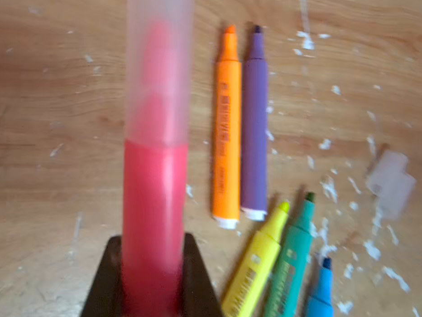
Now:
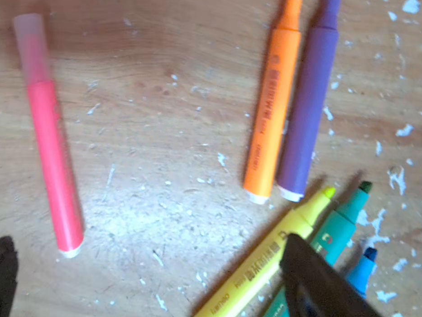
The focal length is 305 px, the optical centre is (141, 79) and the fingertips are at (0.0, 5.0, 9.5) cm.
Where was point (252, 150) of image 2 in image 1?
[216, 174]
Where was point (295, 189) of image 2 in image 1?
[259, 207]
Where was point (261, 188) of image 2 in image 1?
[231, 210]
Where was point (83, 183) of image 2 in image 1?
[46, 242]
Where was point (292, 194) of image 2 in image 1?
[257, 213]
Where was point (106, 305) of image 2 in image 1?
out of view
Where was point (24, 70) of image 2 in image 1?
out of view
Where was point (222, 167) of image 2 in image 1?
[190, 198]
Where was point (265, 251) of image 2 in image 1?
[243, 280]
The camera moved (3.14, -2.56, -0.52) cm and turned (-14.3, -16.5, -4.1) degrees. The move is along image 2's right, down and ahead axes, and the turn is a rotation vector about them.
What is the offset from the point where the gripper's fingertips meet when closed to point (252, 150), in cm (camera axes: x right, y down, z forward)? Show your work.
Match in image 1: (216, 174)
Lens distortion: small
Without the rotation = (216, 174) rotated by (14.3, 16.5, 4.1) degrees = (308, 109)
Shift in x = 308 − 252 = 56 px
Pixels from centre = 308 − 141 = 167 px
Depth = (focal length × move right − pixels from centre × move ahead) / shift = (305 × 3.14 − 167 × (-0.52)) / 56 = (957.7 − (-86.84)) / 56 = 1044.54 / 56 = 18.7 cm
Right of the camera ≈ 6.7 cm
Down from the camera ≈ 4.0 cm
Offset = (right, down, depth) − fingertips = (6.7, 4.0, 18.7) − (0.0, 5.0, 9.5) = (6.7, -1.0, 9.2) cm
Between the fingers? no
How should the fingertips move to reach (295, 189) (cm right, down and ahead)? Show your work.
Match in image 1: (259, 207)
Lens distortion: small
Without the rotation = (259, 207) rotated by (14.3, 16.5, 4.1) degrees = (353, 149)
Shift in x = 353 − 295 = 58 px
Pixels from centre = 353 − 141 = 212 px
Depth = (focal length × move right − pixels from centre × move ahead) / shift = (305 × 3.14 − 212 × (-0.52)) / 58 = (957.7 − (-110.24)) / 58 = 1067.94 / 58 = 18.4 cm
Right of the camera ≈ 9.3 cm
Down from the camera ≈ 6.2 cm
Offset = (right, down, depth) − fingertips = (9.3, 6.2, 18.4) − (0.0, 5.0, 9.5) = (9.3, 1.2, 8.9) cm
Between the fingers? no
